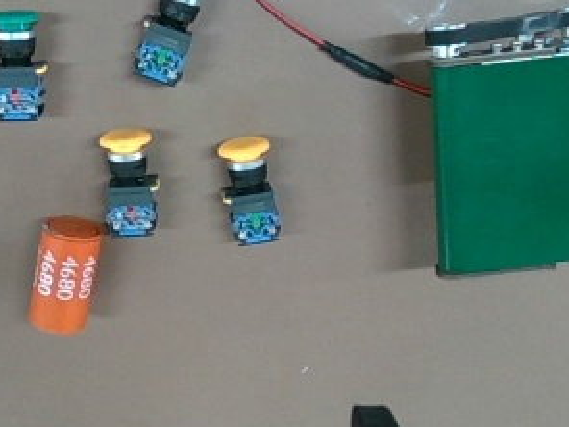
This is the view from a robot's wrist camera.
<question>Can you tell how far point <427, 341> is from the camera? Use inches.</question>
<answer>roughly 25.7in</answer>
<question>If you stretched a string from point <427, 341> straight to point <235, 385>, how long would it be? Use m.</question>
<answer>roughly 0.164m</answer>
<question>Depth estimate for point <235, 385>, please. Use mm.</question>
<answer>roughly 642mm</answer>
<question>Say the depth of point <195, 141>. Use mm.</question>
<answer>roughly 573mm</answer>
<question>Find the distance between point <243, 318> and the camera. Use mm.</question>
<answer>roughly 624mm</answer>
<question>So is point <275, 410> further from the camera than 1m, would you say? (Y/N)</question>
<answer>N</answer>
